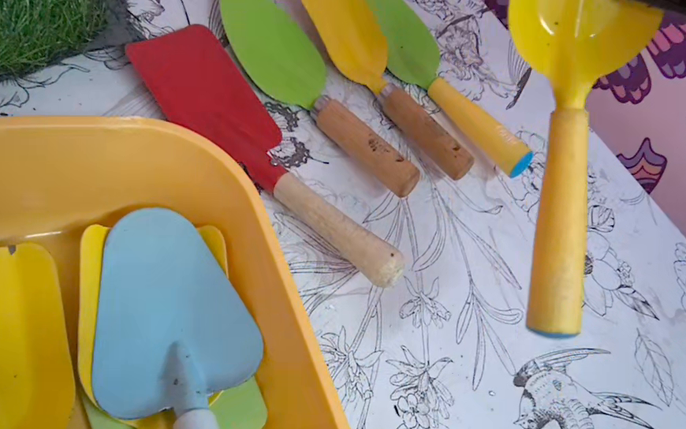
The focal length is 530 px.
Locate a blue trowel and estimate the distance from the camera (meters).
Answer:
(174, 318), 0.235 meters

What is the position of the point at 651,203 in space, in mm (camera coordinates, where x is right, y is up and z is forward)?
(310, 8, 534)

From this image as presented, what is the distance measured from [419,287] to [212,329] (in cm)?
15.3

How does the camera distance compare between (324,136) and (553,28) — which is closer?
(553,28)

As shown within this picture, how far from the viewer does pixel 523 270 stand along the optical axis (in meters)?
0.396

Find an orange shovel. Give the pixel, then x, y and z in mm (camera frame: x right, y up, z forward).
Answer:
(345, 24), at (2, 134, 426)

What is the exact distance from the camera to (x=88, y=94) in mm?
311

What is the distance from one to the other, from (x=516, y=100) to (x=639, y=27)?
27.5 centimetres

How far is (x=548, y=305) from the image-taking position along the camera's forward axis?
241 mm

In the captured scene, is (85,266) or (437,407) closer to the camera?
(85,266)

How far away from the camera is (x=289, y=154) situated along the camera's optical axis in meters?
0.354

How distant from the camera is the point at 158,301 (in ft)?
0.776

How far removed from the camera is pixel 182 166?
0.818 feet

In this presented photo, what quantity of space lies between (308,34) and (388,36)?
66 mm

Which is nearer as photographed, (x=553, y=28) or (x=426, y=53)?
(x=553, y=28)

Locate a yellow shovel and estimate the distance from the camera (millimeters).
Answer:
(559, 233), 244 millimeters

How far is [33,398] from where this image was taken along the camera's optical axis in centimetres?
20.3

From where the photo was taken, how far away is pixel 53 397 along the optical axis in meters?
0.205

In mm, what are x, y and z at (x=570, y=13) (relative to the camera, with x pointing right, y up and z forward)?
(101, 82, 244)

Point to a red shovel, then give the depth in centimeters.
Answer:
[203, 87], 33.3 centimeters

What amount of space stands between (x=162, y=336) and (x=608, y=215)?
0.414 metres
